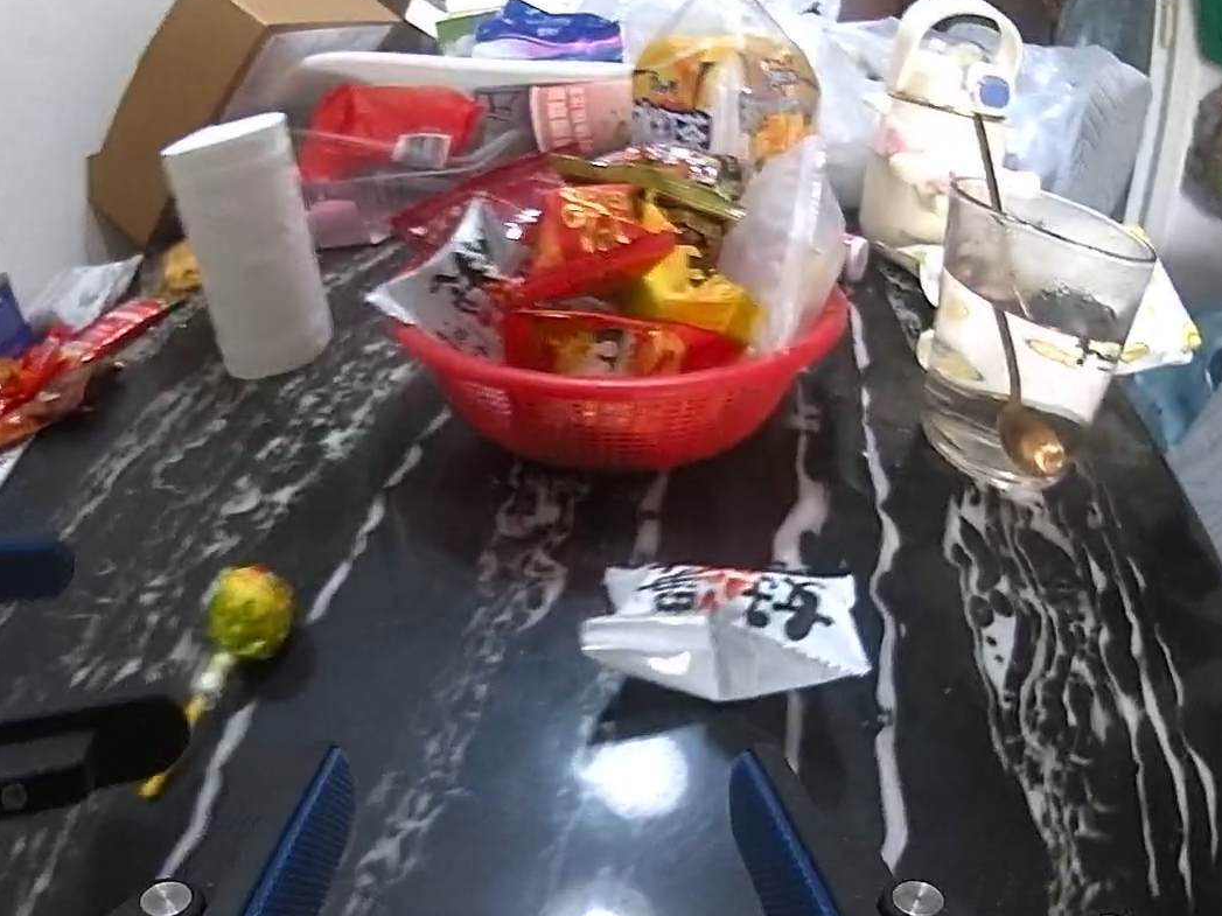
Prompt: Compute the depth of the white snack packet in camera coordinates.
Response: 17.9 cm

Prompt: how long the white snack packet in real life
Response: 7.1 cm

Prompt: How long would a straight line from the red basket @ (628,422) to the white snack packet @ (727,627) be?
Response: 7.8 cm

